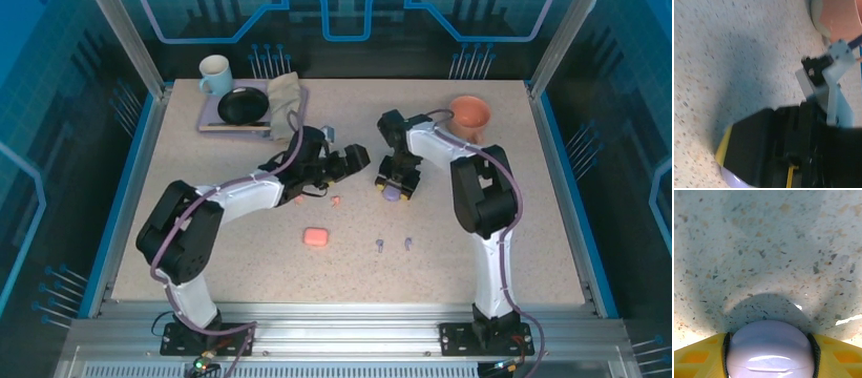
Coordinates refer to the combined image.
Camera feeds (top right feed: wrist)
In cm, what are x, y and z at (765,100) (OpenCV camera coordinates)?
(-0.3, 0.8, 28.6)

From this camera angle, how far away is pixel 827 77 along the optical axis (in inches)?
8.06

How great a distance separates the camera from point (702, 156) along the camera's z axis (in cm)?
20.6

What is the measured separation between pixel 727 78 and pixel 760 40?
7.5 cm

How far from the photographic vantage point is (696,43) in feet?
0.70

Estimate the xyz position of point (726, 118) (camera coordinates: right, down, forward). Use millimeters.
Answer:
(-42, 24, 233)

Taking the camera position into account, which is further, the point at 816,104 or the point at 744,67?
the point at 744,67

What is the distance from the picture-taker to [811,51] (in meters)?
0.39

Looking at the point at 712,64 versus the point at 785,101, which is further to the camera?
the point at 785,101

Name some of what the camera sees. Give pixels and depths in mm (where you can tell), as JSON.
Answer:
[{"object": "lilac case", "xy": [734, 180]}, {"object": "peach cup", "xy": [845, 3], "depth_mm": 345}]

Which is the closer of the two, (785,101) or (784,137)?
(784,137)

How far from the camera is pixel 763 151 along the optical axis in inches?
6.65

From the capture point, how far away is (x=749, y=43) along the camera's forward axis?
272 mm

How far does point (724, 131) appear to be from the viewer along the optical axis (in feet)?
0.75

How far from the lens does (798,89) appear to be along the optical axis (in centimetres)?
35.0

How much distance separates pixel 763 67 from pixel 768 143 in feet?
0.44

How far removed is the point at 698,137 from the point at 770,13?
0.619 ft

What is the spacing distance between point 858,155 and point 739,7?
19.7 centimetres
